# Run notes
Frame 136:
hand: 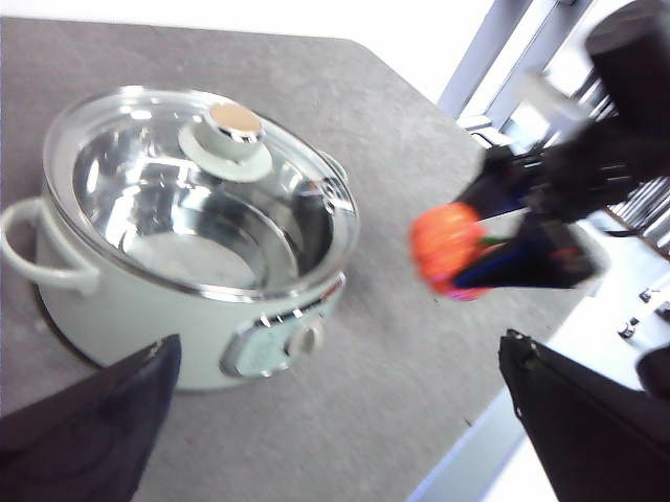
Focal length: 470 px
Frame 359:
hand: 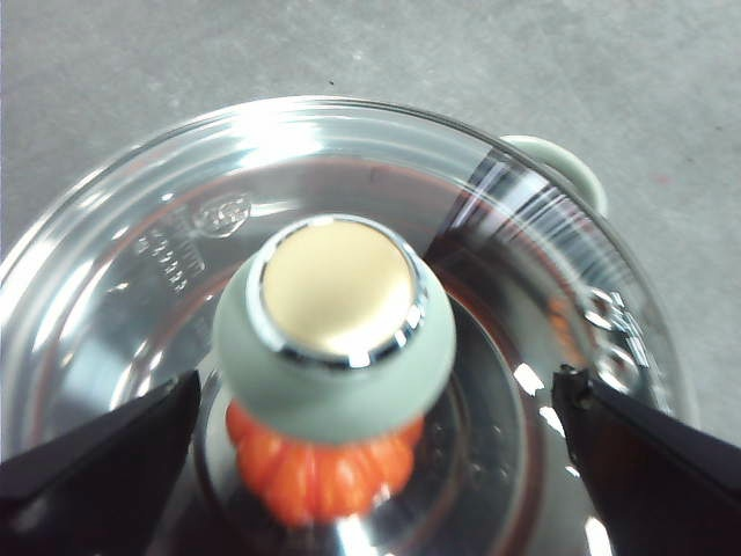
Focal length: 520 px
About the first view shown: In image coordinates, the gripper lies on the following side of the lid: right.
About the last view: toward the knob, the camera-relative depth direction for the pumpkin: closer
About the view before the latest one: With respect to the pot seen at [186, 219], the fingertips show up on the right side of the frame.
